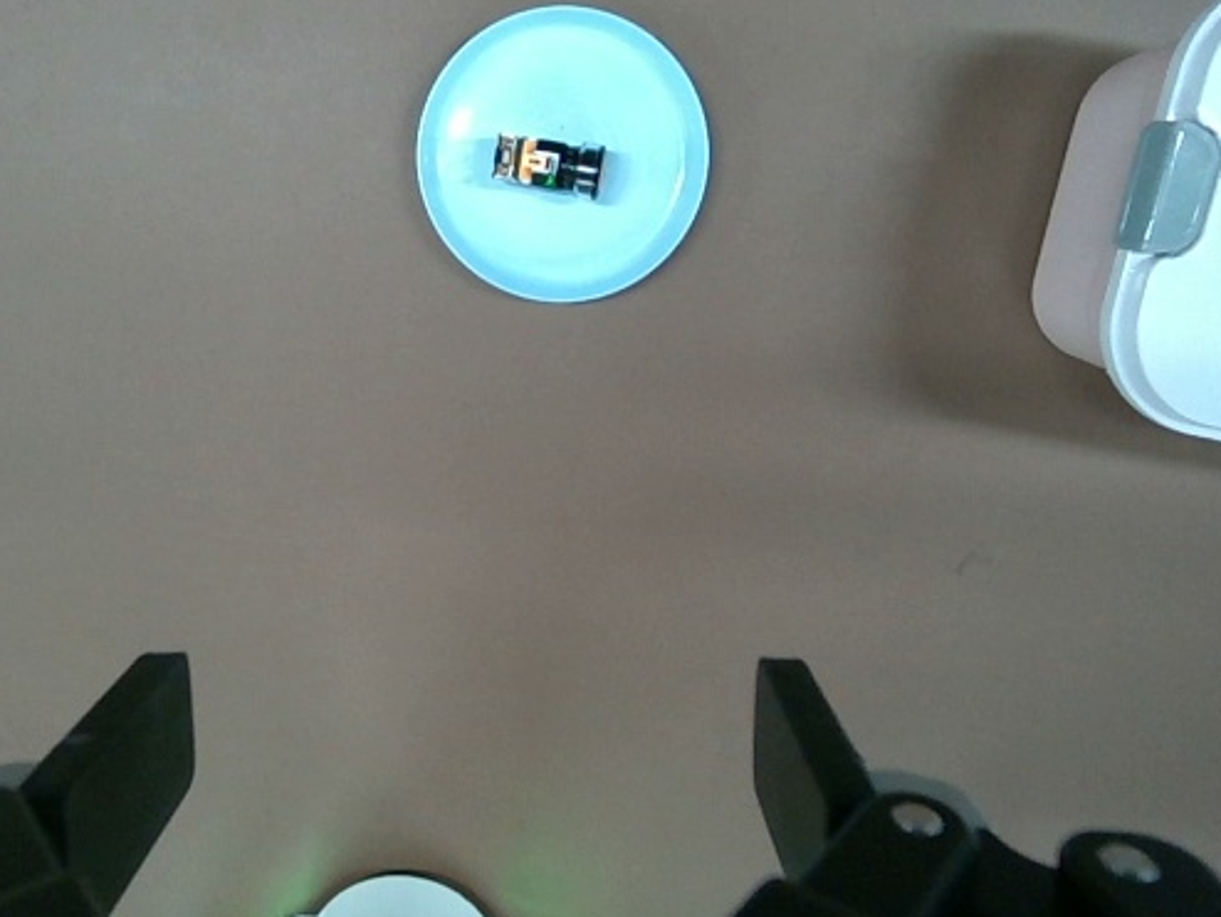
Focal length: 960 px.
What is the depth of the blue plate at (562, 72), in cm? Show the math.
True size ≈ 18.4 cm
Edges: (563, 8), (563, 300)
Size in the image = 300 - 8 = 292 px
Depth = focal length × true size / size in the image = 960 × 18.4 / 292 = 60.5 cm
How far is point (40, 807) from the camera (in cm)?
11.4
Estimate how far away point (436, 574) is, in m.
0.673
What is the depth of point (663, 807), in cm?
69.9
